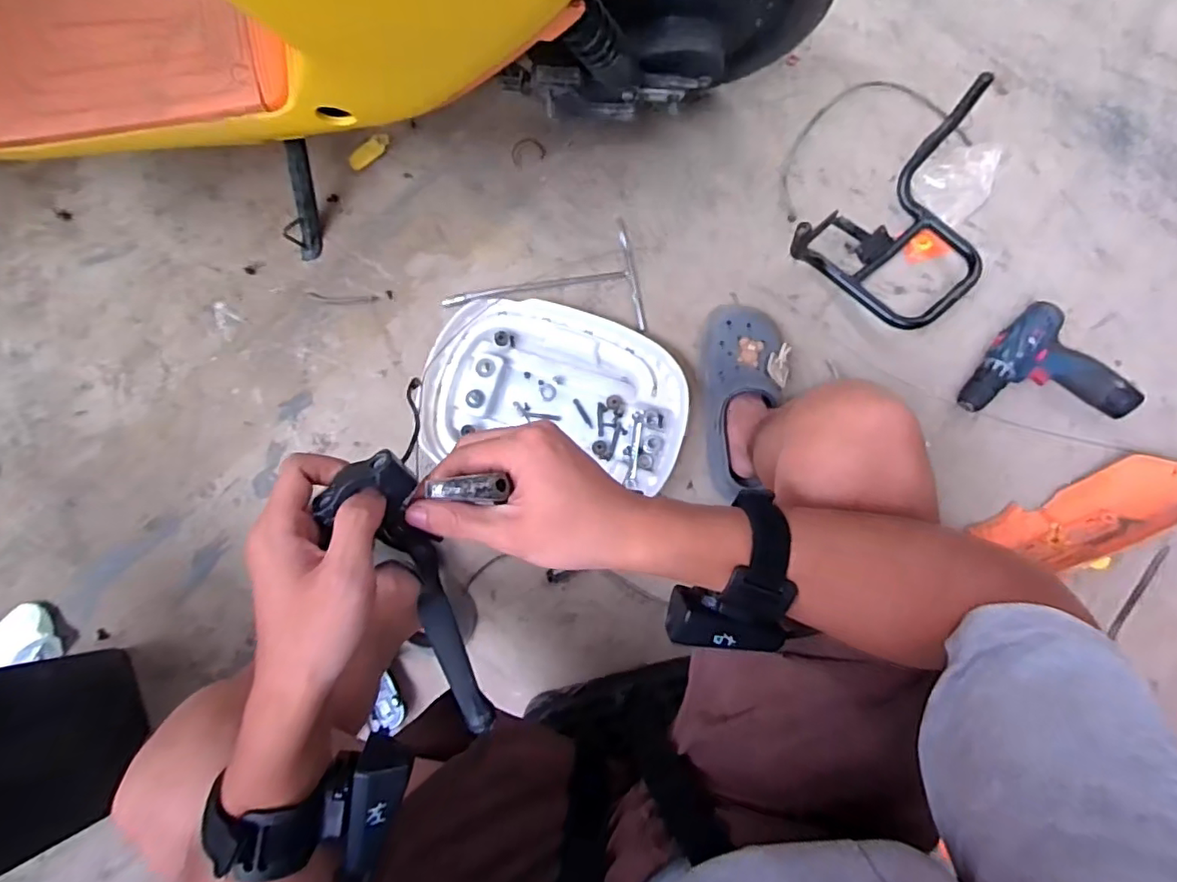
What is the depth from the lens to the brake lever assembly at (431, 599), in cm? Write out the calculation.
Edge pixels: (357, 461), (476, 736)
Actual size parallel to the image plane ~ 16.1 cm
Size in the image = sqrt((476 - 357)**2 + (736 - 461)**2) = 300 px
Focal length ~ 590 px
Distance from the camera = focal length * actual size / size in the image = 590 * 16.1 / 300 = 31.7 cm
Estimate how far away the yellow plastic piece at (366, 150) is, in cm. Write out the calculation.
Edge pixels: (350, 167), (389, 136)
Actual size parallel to the image plane ~ 7.5 cm
Size in the image = sqrt((389 - 350)**2 + (167 - 136)**2) = 50 px
Distance from the camera = focal length * actual size / size in the image = 590 * 7.5 / 50 = 88.5 cm
